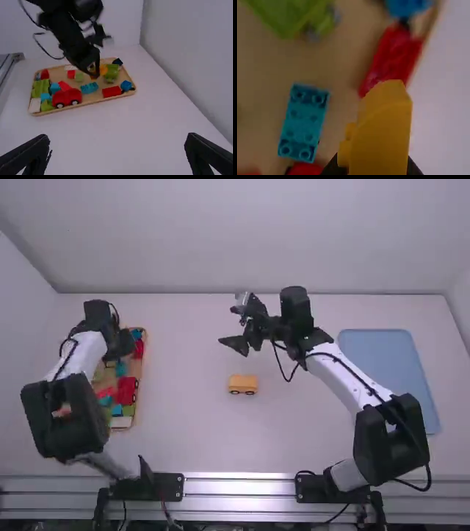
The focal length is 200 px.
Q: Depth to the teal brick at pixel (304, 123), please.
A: Approximately 17.1 centimeters
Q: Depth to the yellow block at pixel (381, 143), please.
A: Approximately 6.9 centimeters
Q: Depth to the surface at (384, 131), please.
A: Approximately 6.8 centimeters
